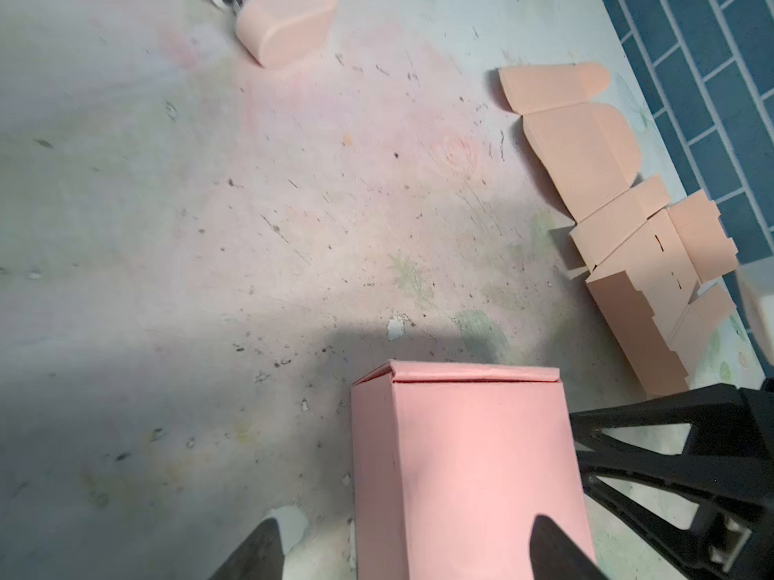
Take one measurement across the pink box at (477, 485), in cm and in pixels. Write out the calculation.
Real span ~ 10.6 cm
Opposite edges: (354, 490), (580, 482)
Span in pixels = sqrt((580 - 354)**2 + (490 - 482)**2) = 226 px
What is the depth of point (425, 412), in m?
0.133
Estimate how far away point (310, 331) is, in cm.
16.2
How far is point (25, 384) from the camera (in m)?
0.111
